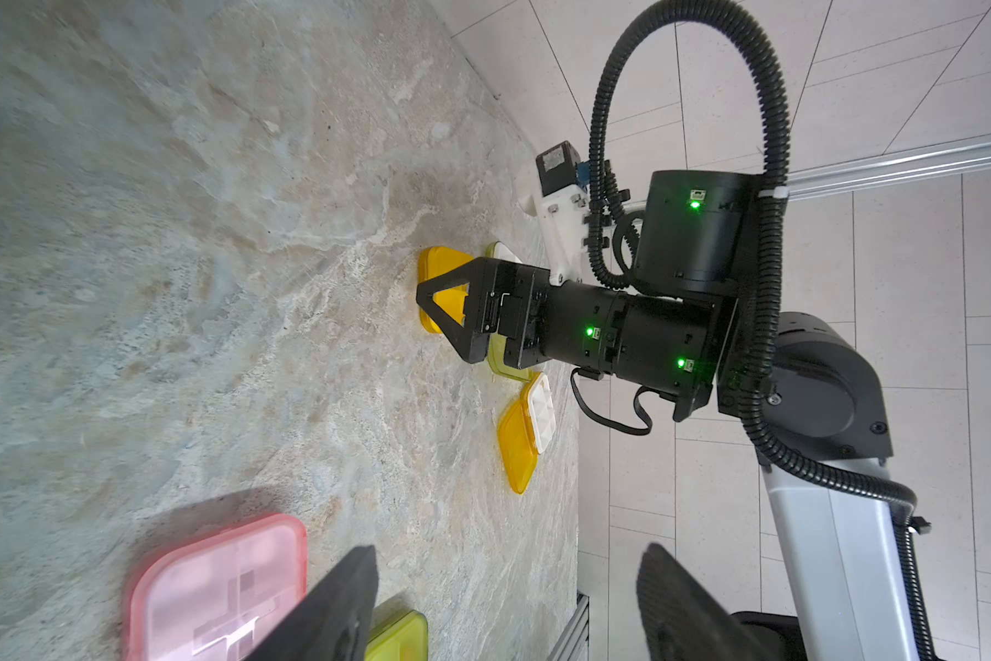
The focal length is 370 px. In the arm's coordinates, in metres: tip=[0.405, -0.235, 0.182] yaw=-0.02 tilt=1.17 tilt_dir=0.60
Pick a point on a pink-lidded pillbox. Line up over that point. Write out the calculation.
Pink-lidded pillbox: at (212, 593)
Going straight down, the gripper lands at: (192, 483)
Offset right in the image ≈ 0.009 m
Offset up in the image ≈ -0.049 m
Image right, in the arm's axes = (cos(yaw), sin(yaw)) = (cos(-0.02), sin(-0.02)) = (1.000, -0.020)
Image up, in the arm's axes = (-sin(yaw), cos(yaw)) = (0.020, 1.000)
Move = offset right · image right + offset up · image up = 0.009 · (1.000, -0.020) + (-0.049) · (0.020, 1.000) = (0.008, -0.049) m
Target = tip + move = (0.405, -0.235) + (0.008, -0.049) = (0.413, -0.284) m
Length of the move = √(0.008² + (-0.049)²) = 0.050 m
Lined up to begin with (within 0.02 m)? 0.050 ≥ 0.02, so no
